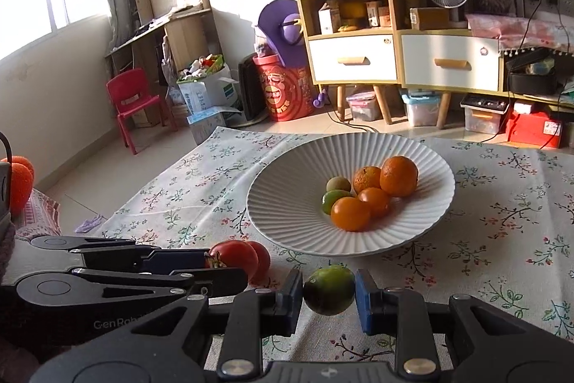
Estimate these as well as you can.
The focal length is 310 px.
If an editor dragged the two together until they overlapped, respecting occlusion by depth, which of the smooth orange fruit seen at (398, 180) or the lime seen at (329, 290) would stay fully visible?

the lime

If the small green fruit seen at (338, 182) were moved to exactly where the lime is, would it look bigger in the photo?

yes

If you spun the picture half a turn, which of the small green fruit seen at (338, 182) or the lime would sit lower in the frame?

the small green fruit

